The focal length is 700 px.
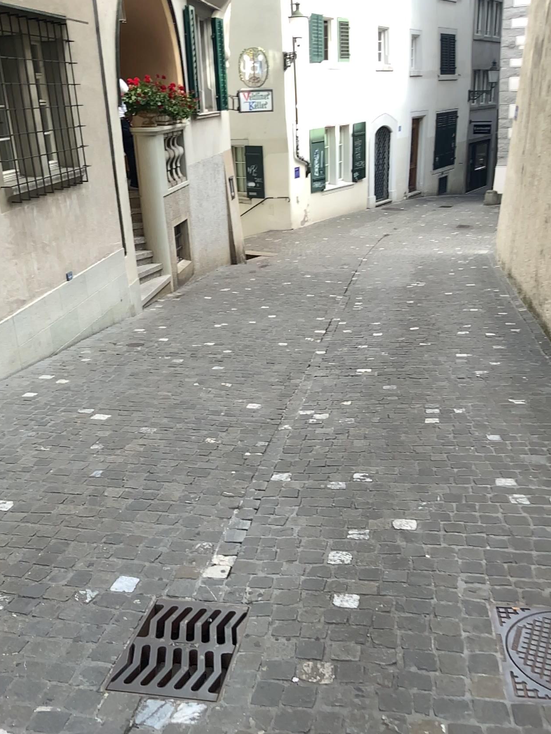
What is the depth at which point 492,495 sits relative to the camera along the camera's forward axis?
3.39 meters

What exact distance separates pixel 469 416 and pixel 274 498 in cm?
163

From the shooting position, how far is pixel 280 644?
2.39 metres

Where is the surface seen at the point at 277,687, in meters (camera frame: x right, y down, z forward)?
(0.01, 1.00, 2.18)

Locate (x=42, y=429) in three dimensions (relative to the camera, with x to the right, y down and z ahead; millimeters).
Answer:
(-1453, 394, 4403)

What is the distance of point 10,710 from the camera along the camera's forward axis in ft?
6.85

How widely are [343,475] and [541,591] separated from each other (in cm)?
129

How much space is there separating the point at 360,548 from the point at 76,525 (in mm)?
1290

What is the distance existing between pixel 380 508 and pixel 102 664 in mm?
1494

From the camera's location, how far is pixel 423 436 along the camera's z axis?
4194 millimetres

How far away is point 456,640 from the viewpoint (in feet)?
7.71

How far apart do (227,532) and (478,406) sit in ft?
7.21

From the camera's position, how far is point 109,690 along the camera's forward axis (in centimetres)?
218

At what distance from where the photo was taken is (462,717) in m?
2.01

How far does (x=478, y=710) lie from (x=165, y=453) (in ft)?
7.91

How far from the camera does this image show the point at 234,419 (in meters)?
4.56

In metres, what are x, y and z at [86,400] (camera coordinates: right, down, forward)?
(-1.33, 0.23, 4.95)

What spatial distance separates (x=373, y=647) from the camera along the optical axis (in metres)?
2.33
